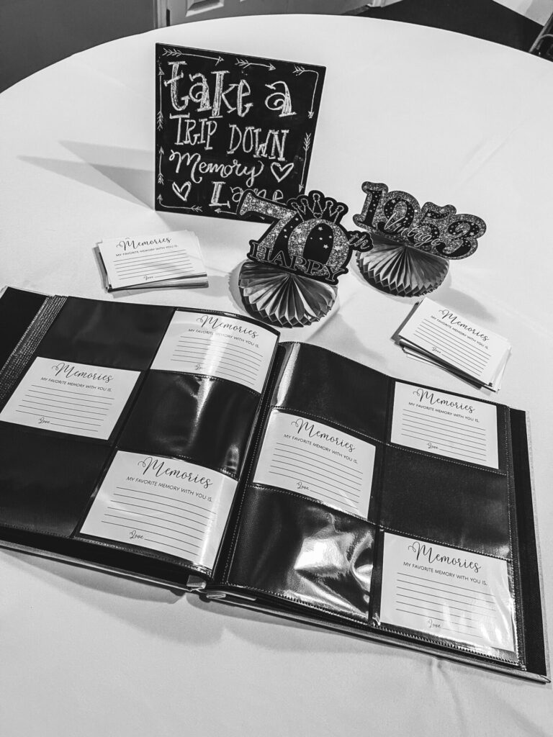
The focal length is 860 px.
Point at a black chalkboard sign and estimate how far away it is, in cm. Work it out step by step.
Pixel: (231, 129)
Edges: (155, 176), (324, 71)
Size in the image = sqrt((324 - 155)**2 + (176 - 71)**2) = 199 px
True size ~ 29.1 cm
Distance from the camera = focal length * true size / size in the image = 860 * 29.1 / 199 = 125.8 cm
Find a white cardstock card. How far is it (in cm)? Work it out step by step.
Pixel: (163, 507)
Edges: (96, 496), (227, 515)
Size in the image = sqrt((227 - 96)**2 + (515 - 496)**2) = 132 px
True size ~ 14.5 cm
Distance from the camera = focal length * true size / size in the image = 860 * 14.5 / 132 = 94.5 cm
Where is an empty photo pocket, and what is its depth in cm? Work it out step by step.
Pixel: (303, 553)
Edges: (240, 520), (369, 585)
Size in the image = sqrt((369 - 240)**2 + (585 - 520)**2) = 144 px
True size ~ 16.0 cm
Distance from the camera = focal length * true size / size in the image = 860 * 16.0 / 144 = 95.6 cm
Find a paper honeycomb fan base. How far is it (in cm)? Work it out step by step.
Pixel: (283, 296)
Edges: (238, 283), (330, 308)
Size in the image = sqrt((330 - 238)**2 + (308 - 283)**2) = 95 px
True size ~ 13.5 cm
Distance from the camera = focal length * true size / size in the image = 860 * 13.5 / 95 = 122.2 cm
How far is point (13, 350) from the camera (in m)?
1.079
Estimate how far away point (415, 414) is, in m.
1.084
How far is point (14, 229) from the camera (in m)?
1.278
